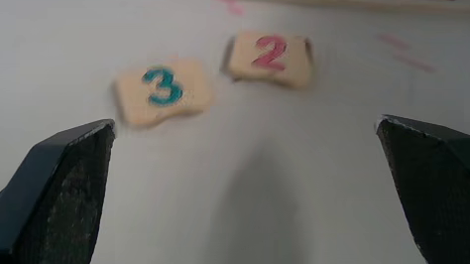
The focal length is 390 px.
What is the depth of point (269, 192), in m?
0.134
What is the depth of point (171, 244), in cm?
12.0
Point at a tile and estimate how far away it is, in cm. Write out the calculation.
Position in the image: (161, 92)
Edge pixels: (120, 104), (209, 79)
Apparent span = sqrt((209 - 120)**2 + (104 - 79)**2) = 92 px
Physical span ~ 3.8 cm
Distance = focal length * physical span / apparent span = 390 * 3.8 / 92 = 16.1 cm
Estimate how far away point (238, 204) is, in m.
0.131
